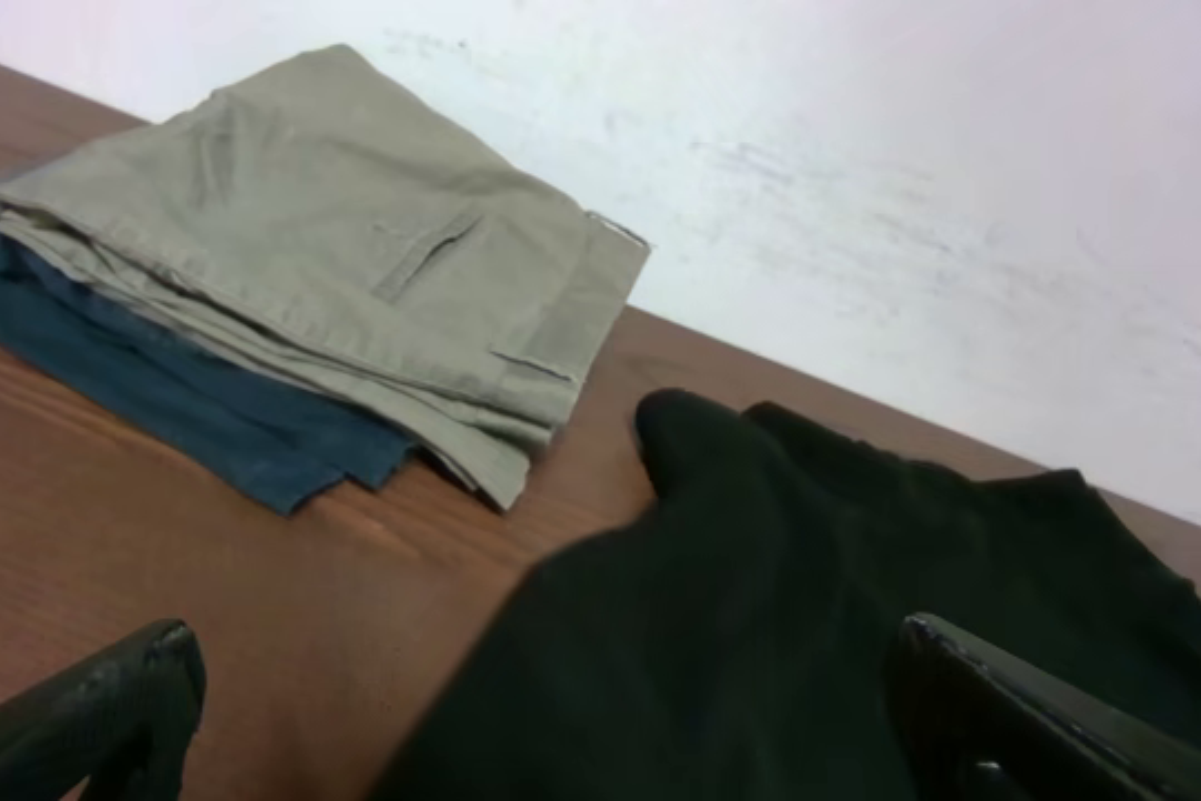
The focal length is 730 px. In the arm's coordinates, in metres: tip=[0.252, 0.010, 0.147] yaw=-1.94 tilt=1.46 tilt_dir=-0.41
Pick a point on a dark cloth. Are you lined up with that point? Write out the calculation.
Dark cloth: at (668, 677)
Going straight down, the gripper lands: below the image
Gap right in the image ≈ 0.109 m
Gap up in the image ≈ 0.127 m
Image right, in the arm's axes = (cos(yaw), sin(yaw)) = (cos(-1.94), sin(-1.94)) = (-0.361, -0.933)
Image up, in the arm's axes = (-sin(yaw), cos(yaw)) = (0.933, -0.361)
Move = gap right × image right + gap up × image up = 0.109 × (-0.361, -0.933) + 0.127 × (0.933, -0.361) = (0.079, -0.148) m
Goal = tip + move = (0.252, 0.010) + (0.079, -0.148) = (0.331, -0.138) m
Distance to move = √(0.079² + (-0.148)²) = 0.168 m
Lined up (within 0.02 m)? 0.168 ≥ 0.02, so no
